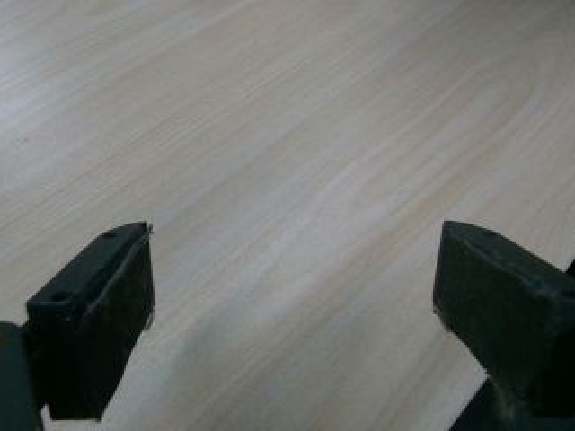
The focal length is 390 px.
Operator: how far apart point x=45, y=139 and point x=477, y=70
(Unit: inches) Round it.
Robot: about 8 inches
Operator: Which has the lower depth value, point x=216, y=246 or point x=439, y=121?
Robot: point x=216, y=246
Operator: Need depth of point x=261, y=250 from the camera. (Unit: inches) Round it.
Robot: about 5 inches
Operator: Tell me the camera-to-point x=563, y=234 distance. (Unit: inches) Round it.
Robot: about 6 inches
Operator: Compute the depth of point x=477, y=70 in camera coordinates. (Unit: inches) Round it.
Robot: about 7 inches
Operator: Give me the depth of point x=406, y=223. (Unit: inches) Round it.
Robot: about 6 inches
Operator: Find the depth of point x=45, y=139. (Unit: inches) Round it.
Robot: about 6 inches
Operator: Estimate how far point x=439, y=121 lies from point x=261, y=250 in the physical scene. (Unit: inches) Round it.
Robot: about 4 inches
